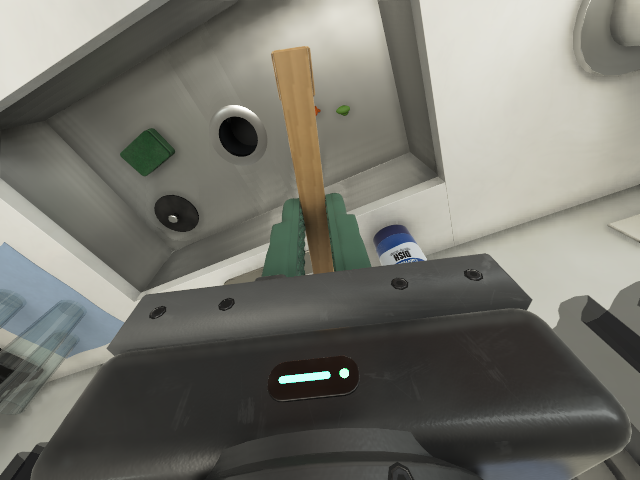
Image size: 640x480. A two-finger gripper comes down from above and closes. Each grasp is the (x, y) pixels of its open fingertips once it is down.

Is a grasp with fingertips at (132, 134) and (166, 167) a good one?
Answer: Yes

